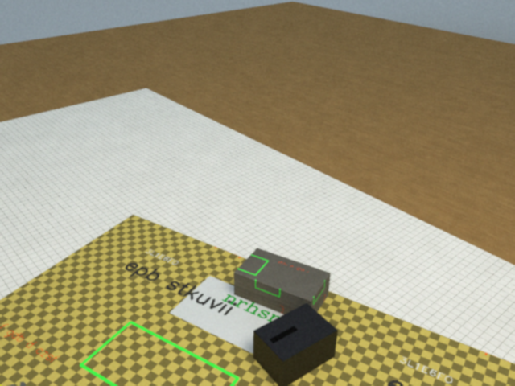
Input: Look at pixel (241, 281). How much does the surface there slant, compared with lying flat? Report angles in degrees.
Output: Approx. 90°
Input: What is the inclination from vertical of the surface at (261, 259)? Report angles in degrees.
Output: Approx. 90°
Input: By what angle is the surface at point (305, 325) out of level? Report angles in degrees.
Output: Approx. 0°
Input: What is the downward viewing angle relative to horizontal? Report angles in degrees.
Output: Approx. 30°
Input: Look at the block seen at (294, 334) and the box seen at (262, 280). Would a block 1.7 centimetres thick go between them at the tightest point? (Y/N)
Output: N
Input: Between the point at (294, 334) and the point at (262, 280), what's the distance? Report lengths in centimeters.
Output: Approx. 9.0 centimetres
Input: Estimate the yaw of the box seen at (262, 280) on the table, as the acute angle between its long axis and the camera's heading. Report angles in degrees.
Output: Approx. 61°
